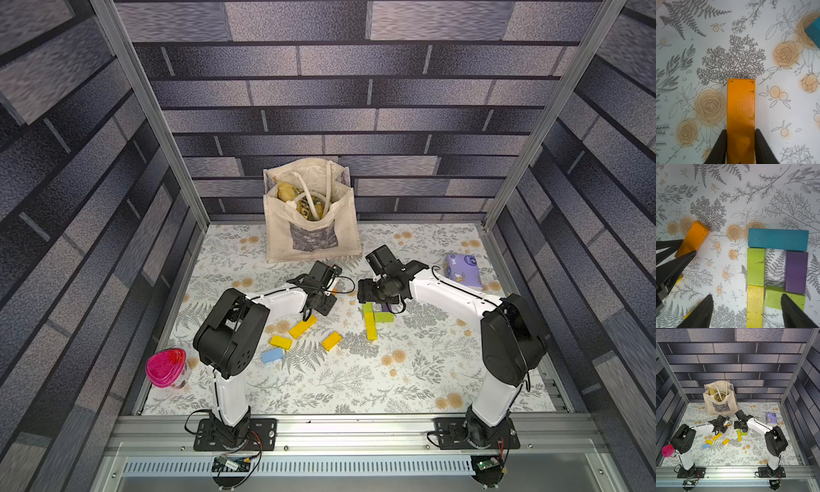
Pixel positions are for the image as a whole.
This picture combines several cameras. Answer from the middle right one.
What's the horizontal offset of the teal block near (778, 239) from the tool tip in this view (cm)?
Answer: 5.0 right
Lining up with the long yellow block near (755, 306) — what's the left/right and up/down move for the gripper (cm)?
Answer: 1.6 right, 7.1 down
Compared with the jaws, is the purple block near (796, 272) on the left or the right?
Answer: right
